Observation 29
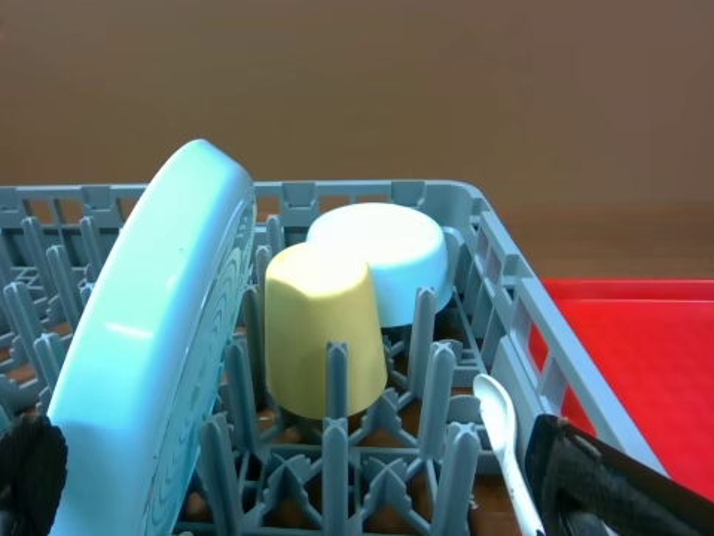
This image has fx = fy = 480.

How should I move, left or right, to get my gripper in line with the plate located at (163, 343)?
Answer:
Left
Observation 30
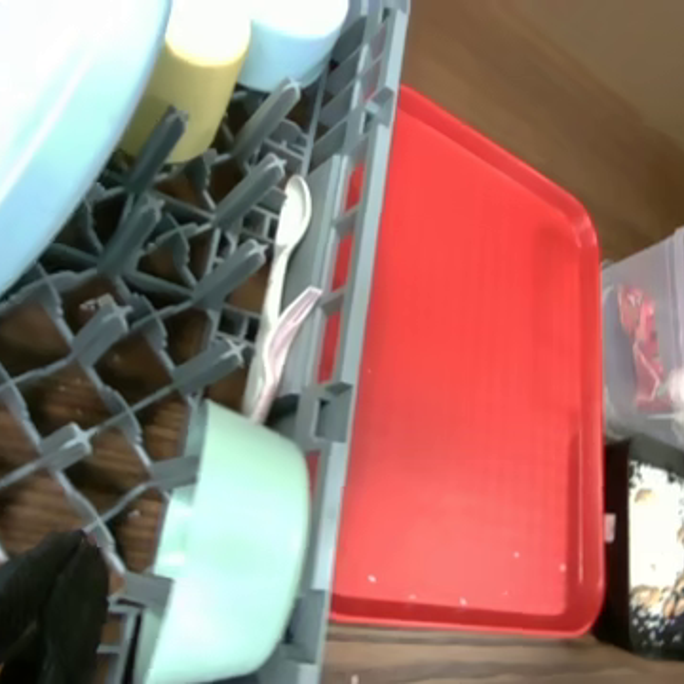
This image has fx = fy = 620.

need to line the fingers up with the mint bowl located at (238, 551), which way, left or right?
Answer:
Left
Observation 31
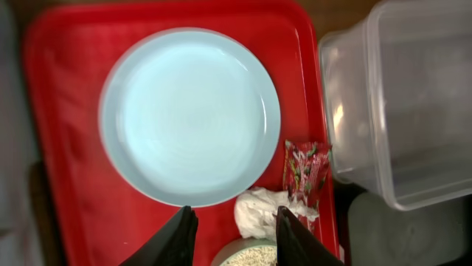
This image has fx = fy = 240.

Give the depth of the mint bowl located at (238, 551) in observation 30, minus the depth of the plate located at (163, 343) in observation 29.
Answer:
12.1 cm
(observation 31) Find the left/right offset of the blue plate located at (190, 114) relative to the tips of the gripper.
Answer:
5.0 cm to the left
